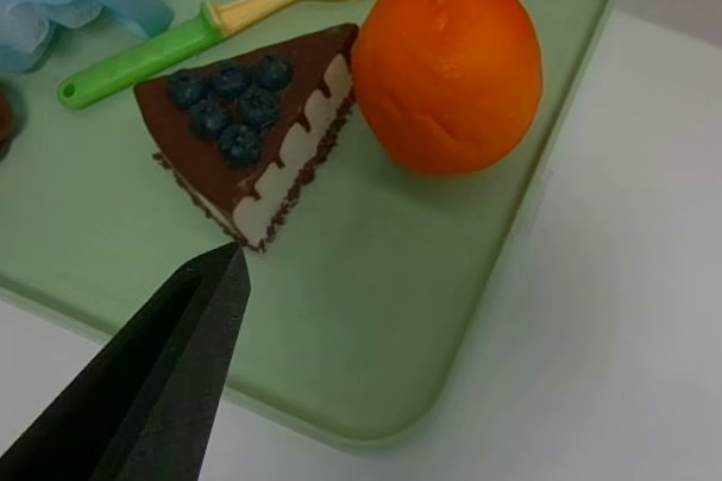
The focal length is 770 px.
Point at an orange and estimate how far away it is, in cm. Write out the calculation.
Location: (445, 49)
Opposite edges: (353, 71), (541, 71)
Span in the image = 541 - 353 = 188 px
Actual span: about 6.9 cm
Depth = focal length * actual span / span in the image = 770 * 6.9 / 188 = 28.3 cm
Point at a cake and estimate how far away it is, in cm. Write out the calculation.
Location: (244, 114)
Opposite edges: (244, 55), (289, 211)
Span in the image = sqrt((289 - 244)^2 + (211 - 55)^2) = 162 px
Actual span: about 6.4 cm
Depth = focal length * actual span / span in the image = 770 * 6.4 / 162 = 30.4 cm
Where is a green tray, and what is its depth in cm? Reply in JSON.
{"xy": [74, 227], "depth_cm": 33.3}
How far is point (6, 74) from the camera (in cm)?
35.0
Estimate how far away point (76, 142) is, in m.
0.34
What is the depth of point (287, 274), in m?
0.33
